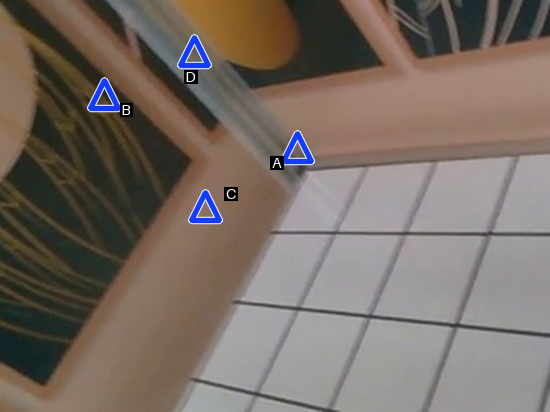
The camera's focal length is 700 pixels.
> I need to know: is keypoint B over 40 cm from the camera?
yes
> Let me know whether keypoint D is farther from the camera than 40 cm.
yes
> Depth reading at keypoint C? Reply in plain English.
Maybe 88.5 cm.
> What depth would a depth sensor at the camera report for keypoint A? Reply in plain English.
The depth is 94.8 cm.
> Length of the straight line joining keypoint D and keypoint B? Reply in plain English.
~12.2 cm
